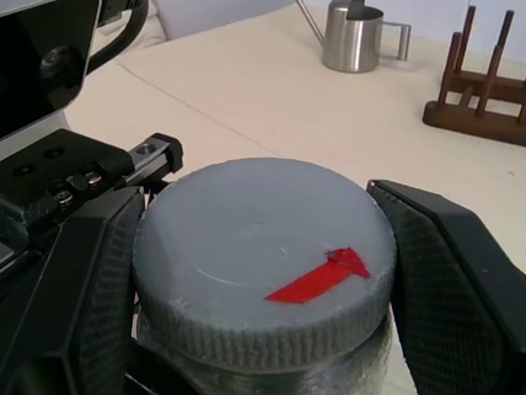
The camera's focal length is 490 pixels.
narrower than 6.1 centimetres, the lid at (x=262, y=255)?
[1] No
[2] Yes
2
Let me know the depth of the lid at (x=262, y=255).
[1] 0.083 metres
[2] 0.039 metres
1
